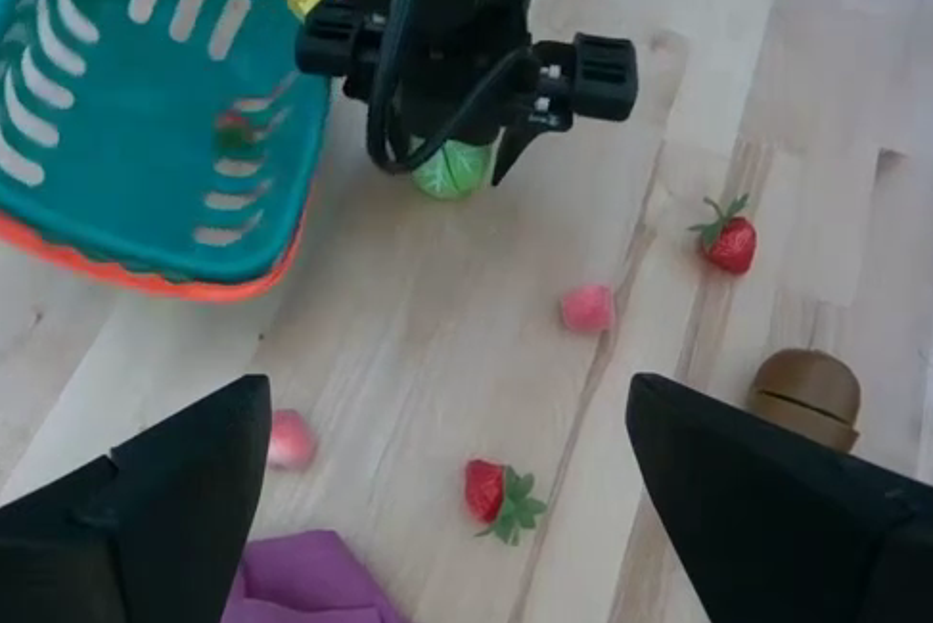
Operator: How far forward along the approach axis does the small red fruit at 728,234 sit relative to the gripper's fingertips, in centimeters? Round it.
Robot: Projected onto the approach axis, the distance from the fingertips to the small red fruit at 728,234 comes to 27 cm.
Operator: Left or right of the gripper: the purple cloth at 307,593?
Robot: To reach the purple cloth at 307,593, the hand has to go left.
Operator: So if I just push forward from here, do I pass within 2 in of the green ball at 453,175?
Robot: Yes
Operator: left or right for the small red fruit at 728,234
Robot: To reach the small red fruit at 728,234, the hand has to go right.
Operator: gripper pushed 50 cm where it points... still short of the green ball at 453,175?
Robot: No
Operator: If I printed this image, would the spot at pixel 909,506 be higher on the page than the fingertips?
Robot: No.
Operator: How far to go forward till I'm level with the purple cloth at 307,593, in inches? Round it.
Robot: Counting only the direction the gripper points, the purple cloth at 307,593 is ahead of the jaw tips by 6 in.
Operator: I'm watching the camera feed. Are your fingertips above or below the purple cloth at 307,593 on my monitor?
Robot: The fingertips appear above the purple cloth at 307,593 in the photo.
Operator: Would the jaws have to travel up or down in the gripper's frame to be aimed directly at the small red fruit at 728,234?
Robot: To aim directly at the small red fruit at 728,234, the end effector must shift, in its own frame, down.
